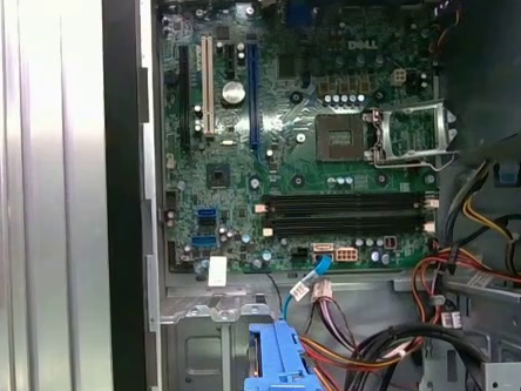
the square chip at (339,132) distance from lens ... 416 mm.
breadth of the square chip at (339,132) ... 41 mm.
